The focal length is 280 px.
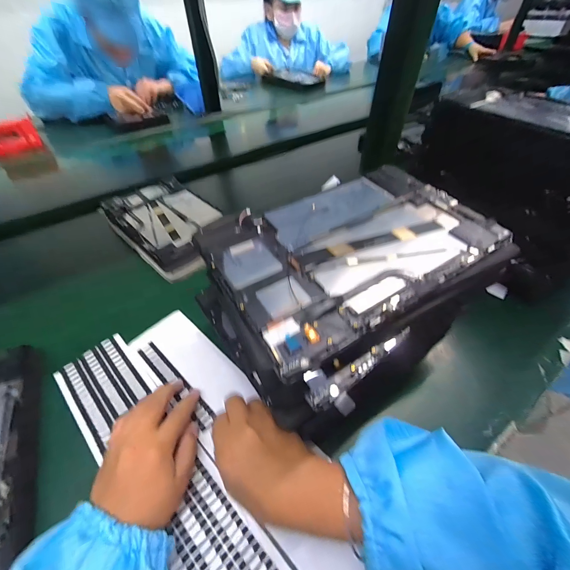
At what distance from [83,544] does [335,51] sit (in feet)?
5.919

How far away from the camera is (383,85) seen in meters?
0.396

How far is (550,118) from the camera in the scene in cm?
33.7

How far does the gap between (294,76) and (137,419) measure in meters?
1.356

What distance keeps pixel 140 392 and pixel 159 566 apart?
15.4 centimetres

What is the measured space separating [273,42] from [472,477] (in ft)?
5.612

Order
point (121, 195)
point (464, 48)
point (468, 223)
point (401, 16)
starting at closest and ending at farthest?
point (468, 223), point (401, 16), point (121, 195), point (464, 48)

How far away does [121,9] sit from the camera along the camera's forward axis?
75.0 centimetres

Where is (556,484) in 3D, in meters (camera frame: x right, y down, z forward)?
(0.206, 0.151, 0.212)

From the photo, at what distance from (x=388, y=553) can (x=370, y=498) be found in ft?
0.091

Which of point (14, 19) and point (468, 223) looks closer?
point (468, 223)

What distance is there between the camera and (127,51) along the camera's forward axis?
830 millimetres

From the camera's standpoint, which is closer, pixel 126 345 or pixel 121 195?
pixel 126 345

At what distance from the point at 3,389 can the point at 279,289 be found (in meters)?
0.305

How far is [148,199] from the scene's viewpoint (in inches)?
21.33

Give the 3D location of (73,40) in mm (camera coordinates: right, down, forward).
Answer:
(-676, -785, 878)

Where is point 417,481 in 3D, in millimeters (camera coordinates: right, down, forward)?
(93, 137, 195)

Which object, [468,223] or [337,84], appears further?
[337,84]

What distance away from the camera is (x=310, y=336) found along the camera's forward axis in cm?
17.5

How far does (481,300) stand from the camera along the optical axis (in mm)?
374

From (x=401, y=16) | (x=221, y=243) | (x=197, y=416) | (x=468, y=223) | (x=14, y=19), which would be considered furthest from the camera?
(x=14, y=19)

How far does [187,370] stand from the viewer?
318 mm

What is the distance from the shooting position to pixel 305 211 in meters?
0.264
